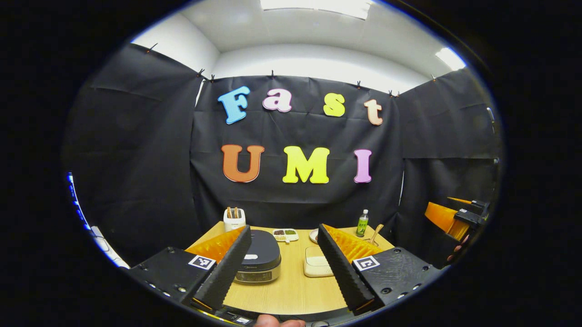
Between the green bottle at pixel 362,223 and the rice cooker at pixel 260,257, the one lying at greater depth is the green bottle.
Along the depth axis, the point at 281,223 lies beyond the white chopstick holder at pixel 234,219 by 32 centimetres.
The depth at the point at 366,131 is 102 centimetres.
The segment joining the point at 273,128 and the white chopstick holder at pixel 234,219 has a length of 76 centimetres.
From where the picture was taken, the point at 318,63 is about 111 centimetres away.
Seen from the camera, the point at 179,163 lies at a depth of 87 centimetres.
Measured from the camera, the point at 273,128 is 106 centimetres away.
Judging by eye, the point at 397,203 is 90 centimetres from the camera.
